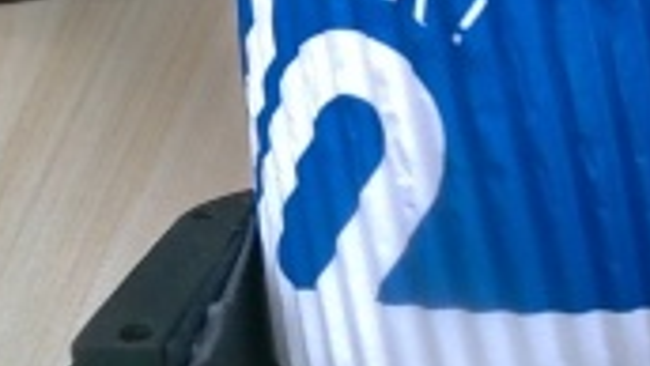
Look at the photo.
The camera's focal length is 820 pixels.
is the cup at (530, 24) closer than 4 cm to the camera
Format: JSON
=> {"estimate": false}
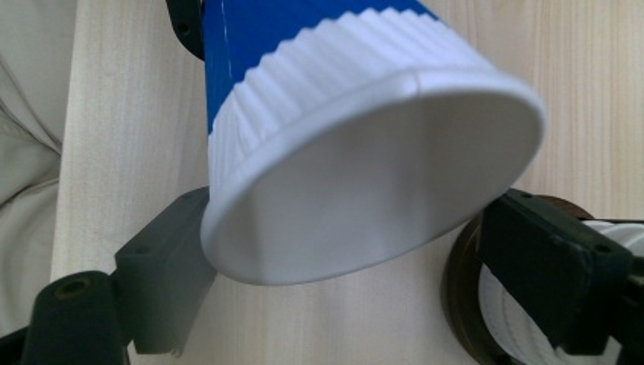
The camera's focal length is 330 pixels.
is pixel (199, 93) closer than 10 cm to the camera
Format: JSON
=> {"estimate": false}
